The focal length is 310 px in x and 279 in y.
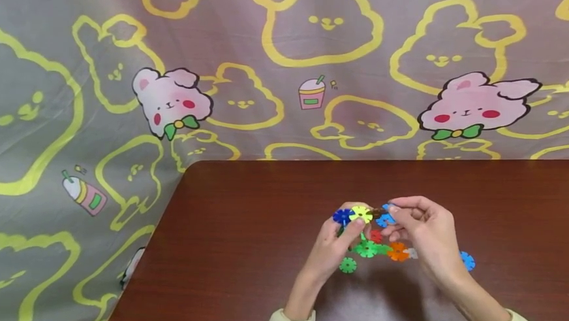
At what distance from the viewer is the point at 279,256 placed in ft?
2.079

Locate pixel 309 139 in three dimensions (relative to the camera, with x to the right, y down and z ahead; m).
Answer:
(0.060, -0.055, 0.726)

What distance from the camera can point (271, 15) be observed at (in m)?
0.489

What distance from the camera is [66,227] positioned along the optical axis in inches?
17.20

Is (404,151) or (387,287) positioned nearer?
(387,287)

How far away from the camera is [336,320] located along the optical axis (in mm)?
520

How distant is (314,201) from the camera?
0.732 m

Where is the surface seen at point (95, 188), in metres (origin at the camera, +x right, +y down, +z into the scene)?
(-0.289, 0.047, 0.492)

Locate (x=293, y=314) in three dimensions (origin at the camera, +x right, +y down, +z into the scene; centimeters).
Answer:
(1.3, 23.1, 41.8)

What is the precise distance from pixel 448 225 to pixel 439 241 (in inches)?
1.11

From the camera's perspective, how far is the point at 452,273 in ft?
1.121

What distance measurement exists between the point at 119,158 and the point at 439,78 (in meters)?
0.593

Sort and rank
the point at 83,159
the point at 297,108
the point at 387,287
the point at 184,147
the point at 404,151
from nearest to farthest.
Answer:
the point at 83,159 → the point at 387,287 → the point at 297,108 → the point at 404,151 → the point at 184,147

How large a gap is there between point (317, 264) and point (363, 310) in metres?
0.195

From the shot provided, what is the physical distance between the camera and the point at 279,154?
0.802 m

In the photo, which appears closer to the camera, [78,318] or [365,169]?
[78,318]

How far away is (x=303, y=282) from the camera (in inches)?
16.53

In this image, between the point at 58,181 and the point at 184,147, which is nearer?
the point at 58,181

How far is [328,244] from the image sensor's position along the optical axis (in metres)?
0.412

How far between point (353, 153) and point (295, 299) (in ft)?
1.448

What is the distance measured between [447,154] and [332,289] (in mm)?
430

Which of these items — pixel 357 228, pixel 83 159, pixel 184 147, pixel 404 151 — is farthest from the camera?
pixel 184 147

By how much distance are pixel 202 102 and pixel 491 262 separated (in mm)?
668
